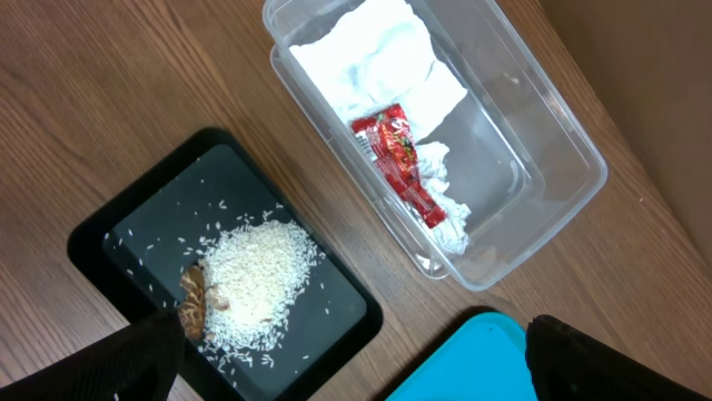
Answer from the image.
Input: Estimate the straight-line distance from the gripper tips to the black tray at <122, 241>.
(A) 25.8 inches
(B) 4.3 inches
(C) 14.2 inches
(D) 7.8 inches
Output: (C) 14.2 inches
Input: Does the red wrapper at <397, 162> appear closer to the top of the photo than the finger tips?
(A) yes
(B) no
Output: (A) yes
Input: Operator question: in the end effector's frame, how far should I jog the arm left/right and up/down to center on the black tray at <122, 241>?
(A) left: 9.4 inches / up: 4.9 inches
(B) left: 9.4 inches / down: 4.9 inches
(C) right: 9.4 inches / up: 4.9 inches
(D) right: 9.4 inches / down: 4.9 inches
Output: (B) left: 9.4 inches / down: 4.9 inches
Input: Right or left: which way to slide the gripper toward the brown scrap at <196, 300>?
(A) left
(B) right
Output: (A) left
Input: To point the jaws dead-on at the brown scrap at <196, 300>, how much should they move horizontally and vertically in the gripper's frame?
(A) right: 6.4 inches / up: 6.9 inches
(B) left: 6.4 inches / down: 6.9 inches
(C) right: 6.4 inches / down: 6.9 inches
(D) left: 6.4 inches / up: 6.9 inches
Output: (B) left: 6.4 inches / down: 6.9 inches
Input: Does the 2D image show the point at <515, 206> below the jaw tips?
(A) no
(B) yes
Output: (A) no
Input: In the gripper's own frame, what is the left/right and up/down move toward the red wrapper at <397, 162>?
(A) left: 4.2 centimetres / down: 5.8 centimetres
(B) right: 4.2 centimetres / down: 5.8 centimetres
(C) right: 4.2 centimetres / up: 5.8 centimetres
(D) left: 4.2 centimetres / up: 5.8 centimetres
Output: (B) right: 4.2 centimetres / down: 5.8 centimetres
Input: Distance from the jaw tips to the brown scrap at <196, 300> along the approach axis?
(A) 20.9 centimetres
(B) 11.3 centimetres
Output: (A) 20.9 centimetres
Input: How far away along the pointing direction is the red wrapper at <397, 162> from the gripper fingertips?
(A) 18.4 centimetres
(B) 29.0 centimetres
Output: (B) 29.0 centimetres
